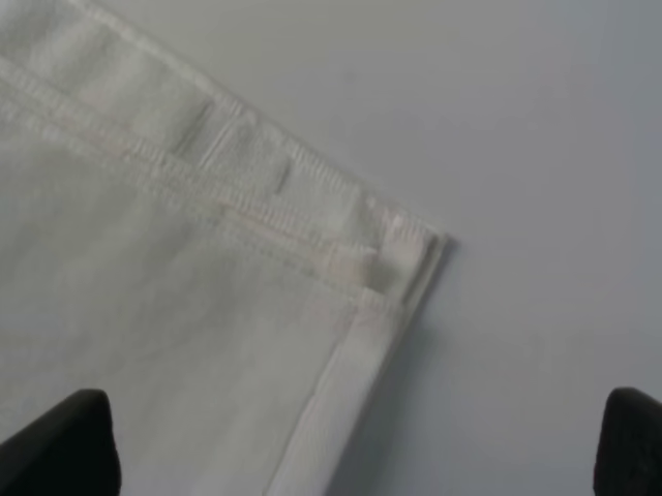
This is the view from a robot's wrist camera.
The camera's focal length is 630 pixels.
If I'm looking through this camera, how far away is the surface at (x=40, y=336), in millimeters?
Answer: about 223 millimeters
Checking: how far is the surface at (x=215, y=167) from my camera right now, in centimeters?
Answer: about 24.7 centimeters
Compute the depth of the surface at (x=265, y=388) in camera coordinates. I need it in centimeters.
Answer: about 23.8 centimeters
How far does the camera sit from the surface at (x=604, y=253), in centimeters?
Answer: about 28.2 centimeters
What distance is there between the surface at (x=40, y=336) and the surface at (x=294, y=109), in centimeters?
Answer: about 12.9 centimeters
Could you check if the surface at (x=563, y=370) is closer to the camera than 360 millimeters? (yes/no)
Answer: yes
